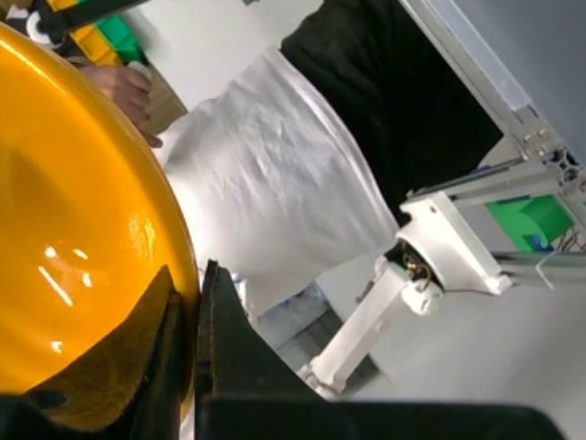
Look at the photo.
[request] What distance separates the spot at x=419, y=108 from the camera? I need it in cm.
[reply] 101.4 cm
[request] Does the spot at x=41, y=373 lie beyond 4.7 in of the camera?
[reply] Yes
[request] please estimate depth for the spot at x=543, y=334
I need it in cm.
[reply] 159.2 cm
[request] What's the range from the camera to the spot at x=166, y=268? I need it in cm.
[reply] 13.0 cm
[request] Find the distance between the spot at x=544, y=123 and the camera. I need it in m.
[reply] 0.580 m
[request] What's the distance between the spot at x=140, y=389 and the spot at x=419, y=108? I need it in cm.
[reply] 98.3 cm
